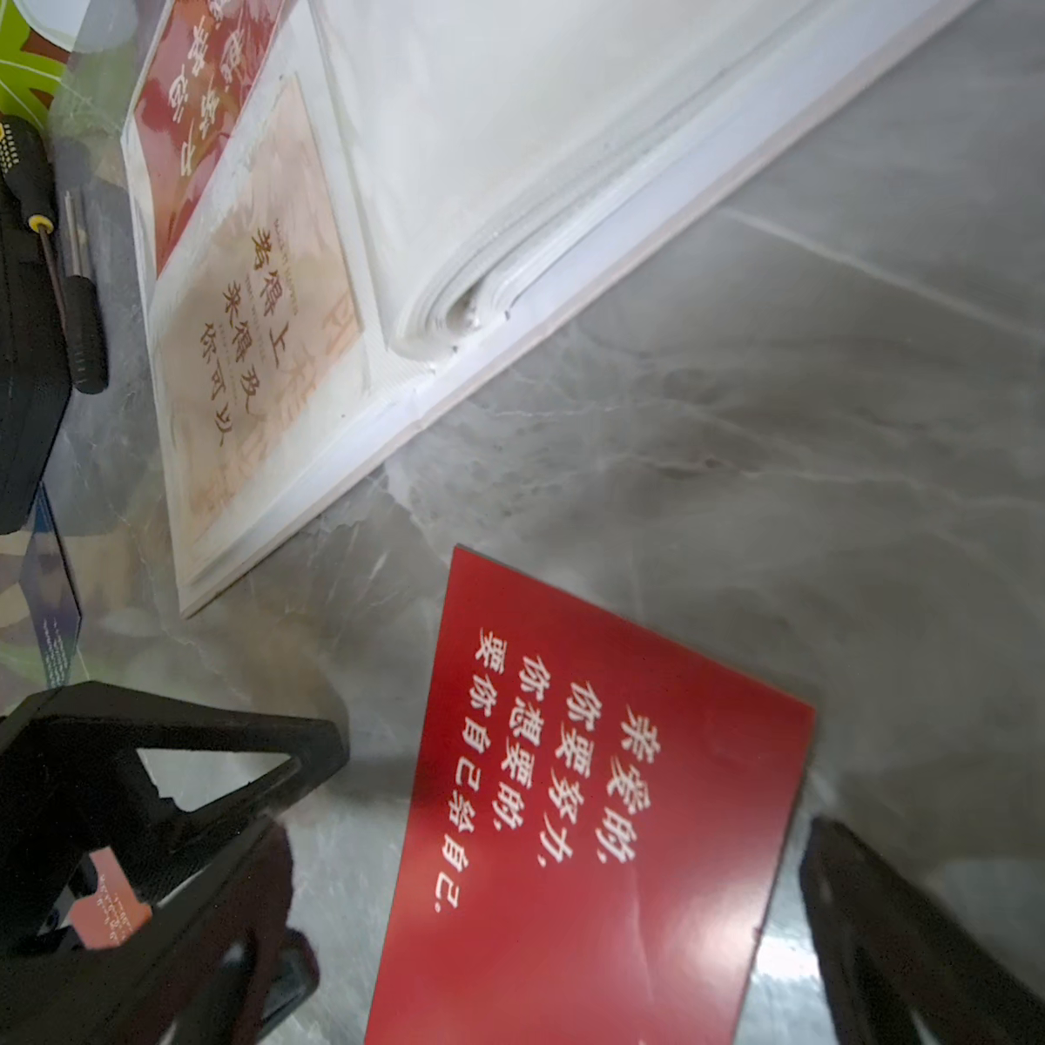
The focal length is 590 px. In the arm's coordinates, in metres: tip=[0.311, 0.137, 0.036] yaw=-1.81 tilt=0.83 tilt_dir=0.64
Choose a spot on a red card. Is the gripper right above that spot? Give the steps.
Red card: pixel (569, 930)
Going straight down, the gripper lands at: (646, 793)
Error right in the image ~ -0.020 m
Error up in the image ~ -0.034 m
Image right, in the arm's axes = (cos(yaw), sin(yaw)) = (cos(-1.81), sin(-1.81)) = (-0.237, -0.972)
Image up, in the arm's axes = (-sin(yaw), cos(yaw)) = (0.972, -0.237)
Move = error right * image right + error up * image up = -0.020 * (-0.237, -0.972) + (-0.034) * (0.972, -0.237) = (-0.028, 0.027) m
New position = tip + move = (0.311, 0.137) + (-0.028, 0.027) = (0.283, 0.164) m
Distance to move = sqrt((-0.028)**2 + 0.027**2) = 0.039 m
Lined up (within 0.02 m)? 0.039 >= 0.02, so no
